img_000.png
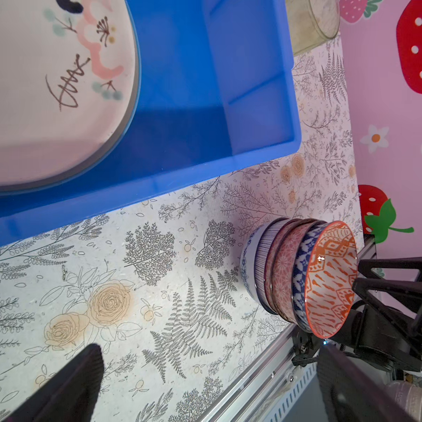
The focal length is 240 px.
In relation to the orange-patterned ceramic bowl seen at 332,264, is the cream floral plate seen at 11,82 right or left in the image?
Left
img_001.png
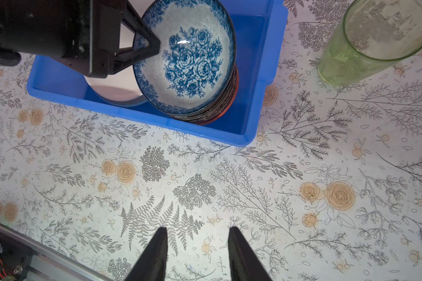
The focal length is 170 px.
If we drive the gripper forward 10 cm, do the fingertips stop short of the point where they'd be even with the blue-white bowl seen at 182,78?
Yes
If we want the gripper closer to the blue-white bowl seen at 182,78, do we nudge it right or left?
Left
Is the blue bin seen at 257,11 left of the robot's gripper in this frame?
No
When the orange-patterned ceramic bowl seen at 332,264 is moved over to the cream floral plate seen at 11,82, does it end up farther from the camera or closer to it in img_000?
Closer
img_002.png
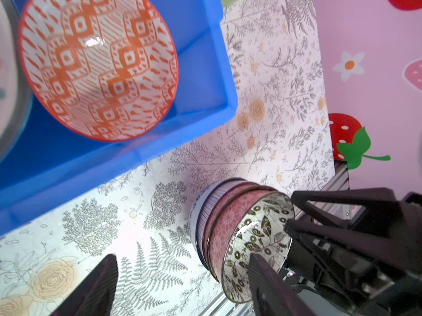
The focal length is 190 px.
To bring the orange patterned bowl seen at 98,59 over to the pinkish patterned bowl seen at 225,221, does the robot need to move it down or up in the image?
Down
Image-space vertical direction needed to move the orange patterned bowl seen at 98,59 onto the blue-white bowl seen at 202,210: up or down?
Down
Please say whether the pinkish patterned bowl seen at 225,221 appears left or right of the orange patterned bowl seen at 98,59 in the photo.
Right
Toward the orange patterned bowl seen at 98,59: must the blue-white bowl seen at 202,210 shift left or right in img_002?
Left
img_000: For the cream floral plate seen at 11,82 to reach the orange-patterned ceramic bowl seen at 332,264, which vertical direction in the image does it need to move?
Down
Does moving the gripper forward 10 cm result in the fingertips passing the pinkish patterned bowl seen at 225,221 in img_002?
Yes
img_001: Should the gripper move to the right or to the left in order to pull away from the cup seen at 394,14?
Left
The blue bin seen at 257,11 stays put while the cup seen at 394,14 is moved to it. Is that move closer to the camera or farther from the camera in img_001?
Farther
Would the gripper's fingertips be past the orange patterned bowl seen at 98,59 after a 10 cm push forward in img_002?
No
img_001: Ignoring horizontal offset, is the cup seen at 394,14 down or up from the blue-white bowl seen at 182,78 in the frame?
Up
